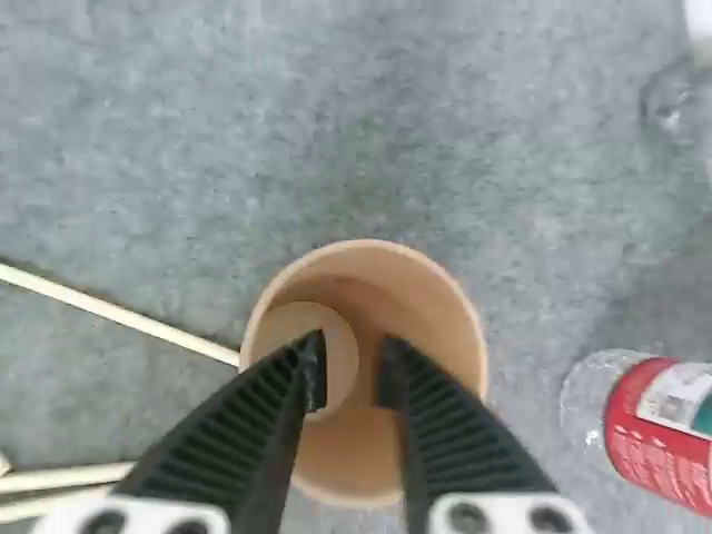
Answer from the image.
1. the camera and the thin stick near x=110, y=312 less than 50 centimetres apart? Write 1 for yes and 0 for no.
1
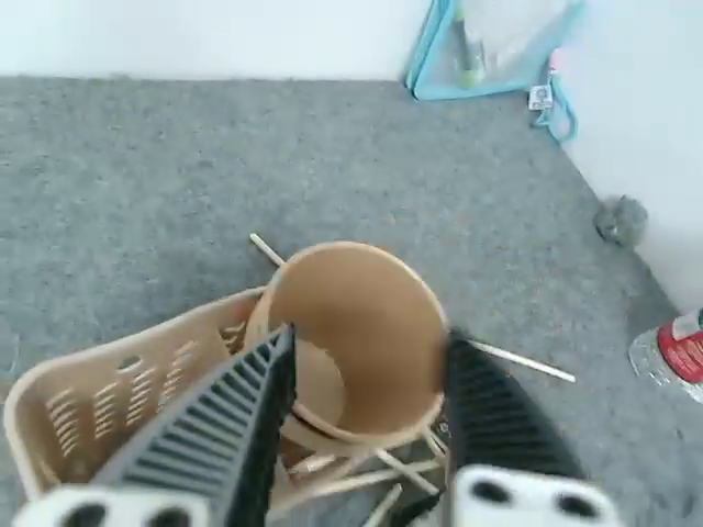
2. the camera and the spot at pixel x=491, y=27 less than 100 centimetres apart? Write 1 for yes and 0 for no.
1
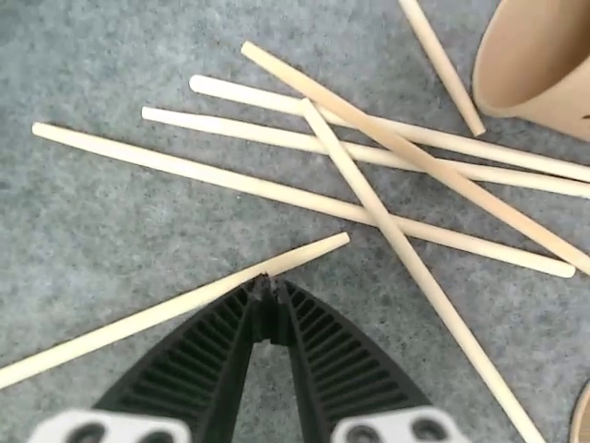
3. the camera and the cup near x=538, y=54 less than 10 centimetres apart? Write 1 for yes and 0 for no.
0
